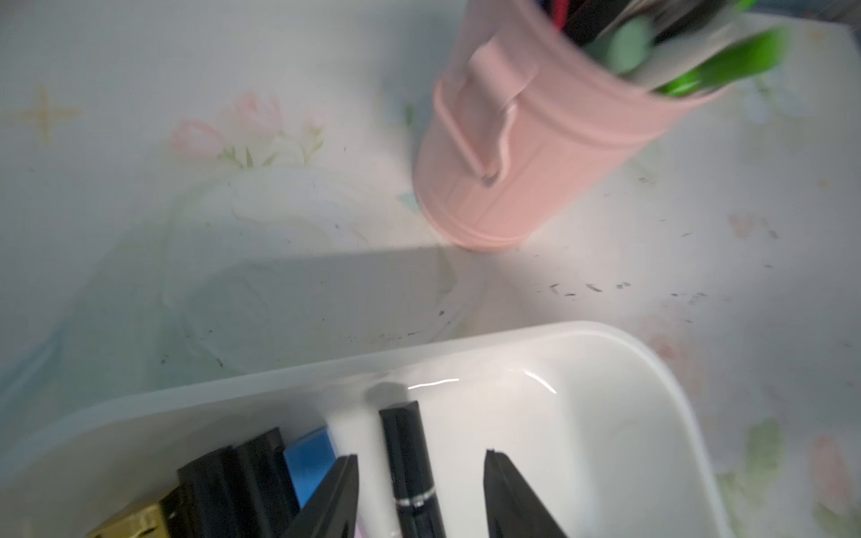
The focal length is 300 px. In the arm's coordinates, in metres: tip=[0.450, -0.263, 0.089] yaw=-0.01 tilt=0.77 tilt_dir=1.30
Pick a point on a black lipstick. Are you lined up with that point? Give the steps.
Black lipstick: pixel (409, 466)
Spot straight below the gripper: (392, 429)
Error right in the picture ≈ 0.009 m
Error up in the picture ≈ -0.016 m
Picture right, in the arm's axes = (cos(yaw), sin(yaw)) = (cos(-0.01), sin(-0.01)) = (1.000, -0.010)
Picture up, in the arm's axes = (-sin(yaw), cos(yaw)) = (0.010, 1.000)
Move = error right × picture right + error up × picture up = 0.009 × (1.000, -0.010) + (-0.016) × (0.010, 1.000) = (0.009, -0.016) m
Target = tip + move = (0.450, -0.263) + (0.009, -0.016) = (0.459, -0.279) m
Distance to move = √(0.009² + (-0.016)²) = 0.018 m
Lined up (within 0.02 m)? 0.018 < 0.02, so yes
